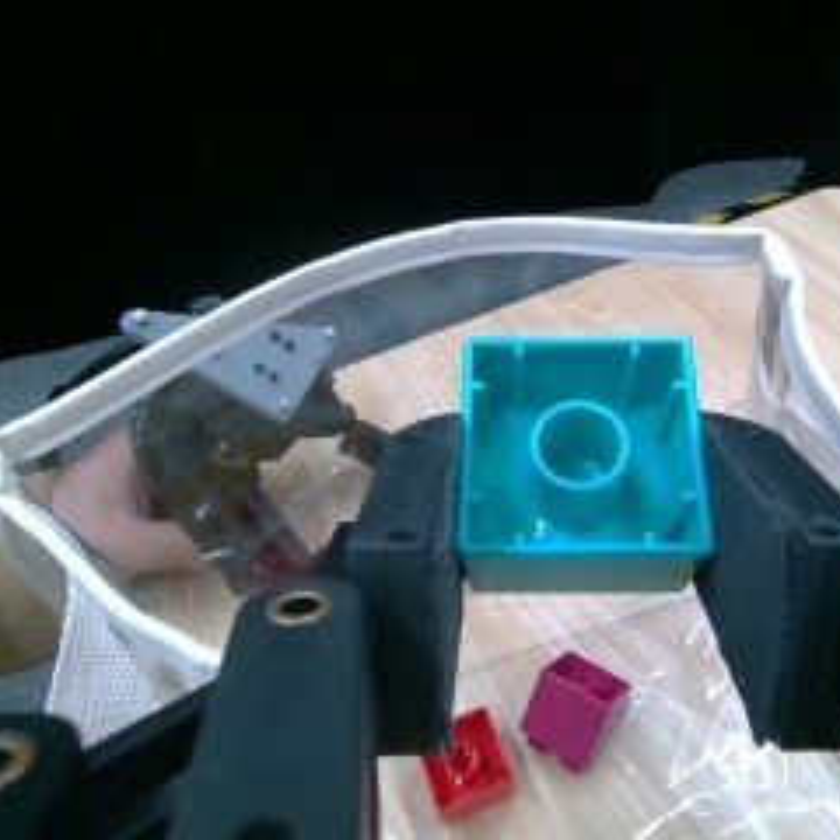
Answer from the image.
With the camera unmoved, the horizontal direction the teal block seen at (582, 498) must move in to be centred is left.
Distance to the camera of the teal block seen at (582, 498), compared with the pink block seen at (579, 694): closer.
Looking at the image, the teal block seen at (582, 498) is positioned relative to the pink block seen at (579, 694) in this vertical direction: up.
